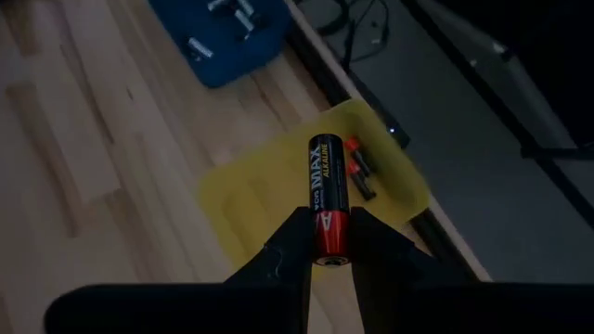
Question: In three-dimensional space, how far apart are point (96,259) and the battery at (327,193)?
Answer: 30.0 cm

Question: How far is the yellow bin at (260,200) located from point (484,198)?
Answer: 125.5 cm

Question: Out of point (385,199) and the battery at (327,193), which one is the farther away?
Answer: point (385,199)

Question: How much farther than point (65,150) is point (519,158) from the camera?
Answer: 100.4 cm

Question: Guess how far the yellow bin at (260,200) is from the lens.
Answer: 32.5 cm

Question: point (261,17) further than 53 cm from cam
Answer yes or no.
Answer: no

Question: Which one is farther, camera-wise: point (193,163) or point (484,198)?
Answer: point (484,198)

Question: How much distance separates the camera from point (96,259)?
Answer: 29.8 cm

